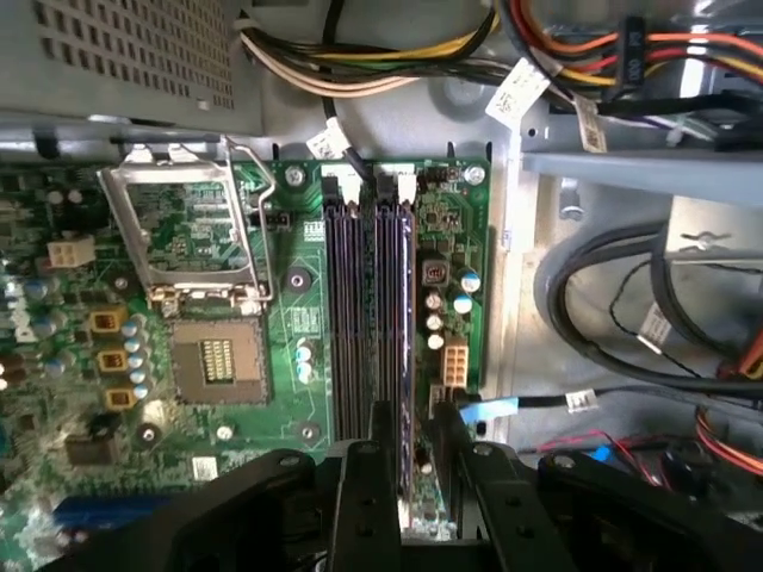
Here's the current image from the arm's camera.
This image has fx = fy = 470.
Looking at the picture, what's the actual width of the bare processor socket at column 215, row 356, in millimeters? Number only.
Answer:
41
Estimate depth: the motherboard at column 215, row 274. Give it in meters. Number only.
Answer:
0.191
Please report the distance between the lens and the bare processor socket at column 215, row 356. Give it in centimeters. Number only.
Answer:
20.9
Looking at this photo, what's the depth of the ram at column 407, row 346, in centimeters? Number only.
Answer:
19.0
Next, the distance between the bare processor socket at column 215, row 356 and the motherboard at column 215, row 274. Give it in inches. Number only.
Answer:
1.6
